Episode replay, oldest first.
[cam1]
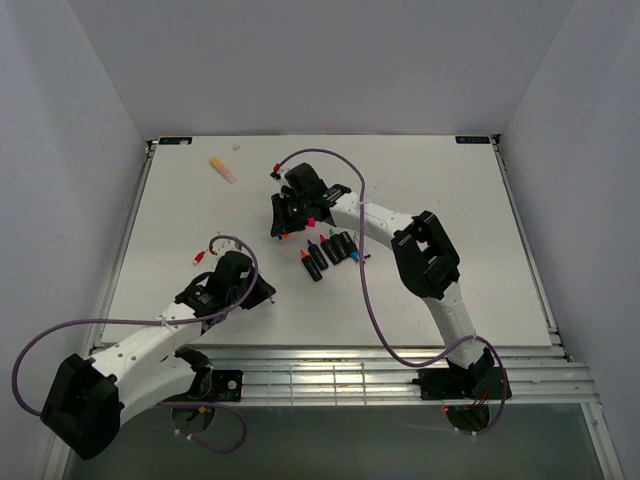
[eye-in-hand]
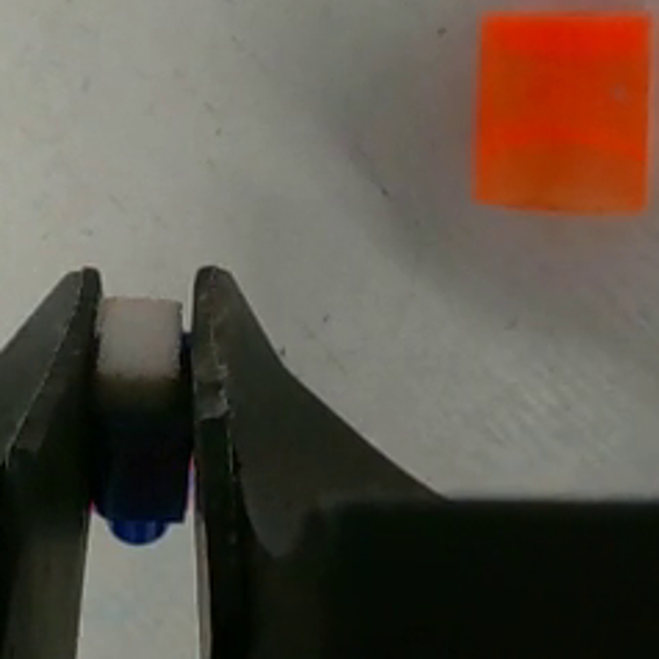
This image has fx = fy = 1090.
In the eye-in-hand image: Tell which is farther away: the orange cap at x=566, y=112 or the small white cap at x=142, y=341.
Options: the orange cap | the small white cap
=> the orange cap
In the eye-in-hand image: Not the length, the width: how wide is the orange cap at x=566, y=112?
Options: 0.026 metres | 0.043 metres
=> 0.026 metres
